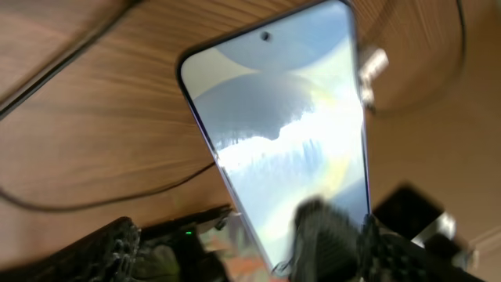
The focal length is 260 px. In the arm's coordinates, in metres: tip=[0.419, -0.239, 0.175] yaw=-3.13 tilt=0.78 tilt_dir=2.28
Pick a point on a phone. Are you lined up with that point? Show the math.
Phone: at (268, 81)
Where the gripper would land, going straight down: (209, 167)
Error right in the picture ≈ 0.033 m
Error up in the picture ≈ 0.027 m
Picture right, in the arm's axes = (cos(yaw), sin(yaw)) = (cos(-3.13), sin(-3.13)) = (-1.000, -0.012)
Picture up, in the arm's axes = (-sin(yaw), cos(yaw)) = (0.012, -1.000)
Move = error right × picture right + error up × picture up = 0.033 × (-1.000, -0.012) + 0.027 × (0.012, -1.000) = (-0.033, -0.027) m
Goal = tip + move = (0.419, -0.239) + (-0.033, -0.027) = (0.386, -0.266) m
Length of the move = √((-0.033)² + (-0.027)²) = 0.043 m
Lined up (within 0.02 m)? 0.043 ≥ 0.02, so no
